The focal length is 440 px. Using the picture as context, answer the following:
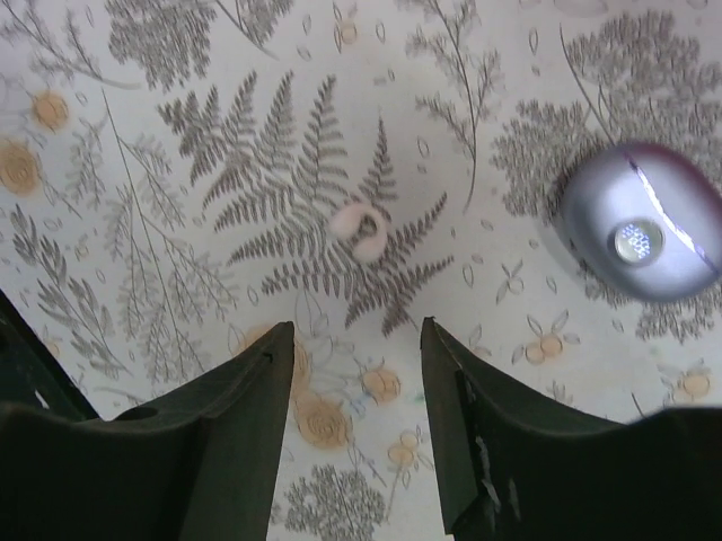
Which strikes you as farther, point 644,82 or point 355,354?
point 355,354

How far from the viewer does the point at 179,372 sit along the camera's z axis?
0.241 metres

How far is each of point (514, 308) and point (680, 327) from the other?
6.7 cm

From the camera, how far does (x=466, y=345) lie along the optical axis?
0.204 metres

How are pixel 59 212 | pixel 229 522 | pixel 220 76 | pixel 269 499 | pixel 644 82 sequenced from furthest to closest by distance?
pixel 59 212, pixel 220 76, pixel 644 82, pixel 269 499, pixel 229 522

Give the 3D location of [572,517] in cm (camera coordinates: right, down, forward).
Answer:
(2.4, 2.8, 5.0)

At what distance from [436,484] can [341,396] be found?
65 mm

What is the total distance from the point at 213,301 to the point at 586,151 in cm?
18.6

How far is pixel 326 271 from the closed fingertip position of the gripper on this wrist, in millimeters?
68

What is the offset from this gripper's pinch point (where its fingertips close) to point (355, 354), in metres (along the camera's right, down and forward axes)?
(-0.001, 0.020, 0.068)

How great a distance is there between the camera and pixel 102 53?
0.708 ft

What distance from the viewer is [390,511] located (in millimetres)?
229

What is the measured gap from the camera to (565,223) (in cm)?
17.4

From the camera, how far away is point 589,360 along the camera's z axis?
0.194m

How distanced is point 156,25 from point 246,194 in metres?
0.090

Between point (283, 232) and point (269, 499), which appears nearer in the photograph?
point (269, 499)

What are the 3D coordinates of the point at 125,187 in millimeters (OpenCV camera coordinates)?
(-121, -45, 227)

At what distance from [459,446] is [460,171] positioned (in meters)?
0.130

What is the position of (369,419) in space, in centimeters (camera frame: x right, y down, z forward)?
(0.4, 7.2, 22.2)

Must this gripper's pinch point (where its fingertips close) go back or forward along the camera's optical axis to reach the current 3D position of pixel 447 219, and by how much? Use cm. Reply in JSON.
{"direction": "forward", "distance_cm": 4.7}

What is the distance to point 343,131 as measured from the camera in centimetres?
19.8

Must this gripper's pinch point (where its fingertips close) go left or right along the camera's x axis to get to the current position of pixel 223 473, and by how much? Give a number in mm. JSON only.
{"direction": "left", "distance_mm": 22}

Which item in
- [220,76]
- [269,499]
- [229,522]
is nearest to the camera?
[229,522]

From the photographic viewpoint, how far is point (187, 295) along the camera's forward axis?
231mm

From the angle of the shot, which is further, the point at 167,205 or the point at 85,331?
the point at 85,331

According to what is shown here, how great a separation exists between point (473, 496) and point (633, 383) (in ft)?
0.489

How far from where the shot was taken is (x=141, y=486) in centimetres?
5.3
